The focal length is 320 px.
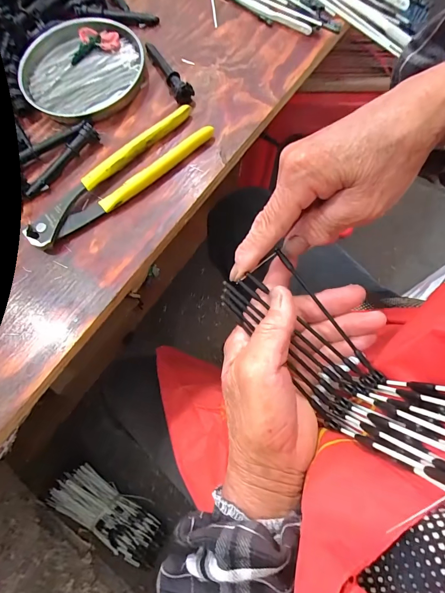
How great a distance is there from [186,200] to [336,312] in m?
0.18

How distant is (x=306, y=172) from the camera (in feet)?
0.61

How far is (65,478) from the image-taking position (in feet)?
2.78

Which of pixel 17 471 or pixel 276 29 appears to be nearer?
pixel 276 29

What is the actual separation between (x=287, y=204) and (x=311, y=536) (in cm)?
17.4

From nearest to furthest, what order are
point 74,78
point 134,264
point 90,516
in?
point 134,264, point 74,78, point 90,516

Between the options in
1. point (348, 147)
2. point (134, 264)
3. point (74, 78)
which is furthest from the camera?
point (74, 78)

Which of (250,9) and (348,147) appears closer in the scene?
(348,147)

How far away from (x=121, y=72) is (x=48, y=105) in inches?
3.39

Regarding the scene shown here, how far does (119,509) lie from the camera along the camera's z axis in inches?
32.53

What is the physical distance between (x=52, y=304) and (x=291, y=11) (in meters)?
0.40

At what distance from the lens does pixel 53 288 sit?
11.67 inches

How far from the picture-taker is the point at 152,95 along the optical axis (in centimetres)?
35.1

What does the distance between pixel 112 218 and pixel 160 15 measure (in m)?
0.27

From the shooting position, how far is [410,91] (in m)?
0.19

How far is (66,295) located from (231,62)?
1.007 feet

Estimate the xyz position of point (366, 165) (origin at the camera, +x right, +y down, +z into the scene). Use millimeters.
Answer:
(81, -74, 179)

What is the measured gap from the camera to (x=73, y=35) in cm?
35.8

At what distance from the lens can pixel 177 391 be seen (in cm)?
47.0

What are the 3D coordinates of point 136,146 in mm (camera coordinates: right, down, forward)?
(-84, -148, 315)

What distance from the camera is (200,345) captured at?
0.97 metres

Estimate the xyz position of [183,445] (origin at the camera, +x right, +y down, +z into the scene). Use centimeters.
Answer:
(-5.1, 19.3, 41.4)

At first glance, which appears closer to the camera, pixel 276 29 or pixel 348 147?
pixel 348 147
